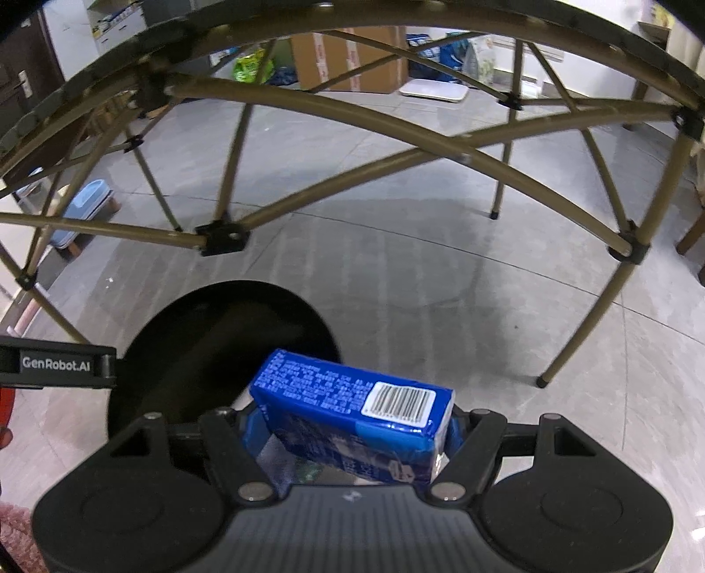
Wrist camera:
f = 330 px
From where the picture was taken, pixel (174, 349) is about 12 in away.
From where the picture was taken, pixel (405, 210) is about 30 in away.
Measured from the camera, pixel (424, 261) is 26 in away.
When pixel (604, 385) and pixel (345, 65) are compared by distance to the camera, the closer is pixel (604, 385).
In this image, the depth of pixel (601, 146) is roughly 38 in.
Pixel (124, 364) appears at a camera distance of 10 in.
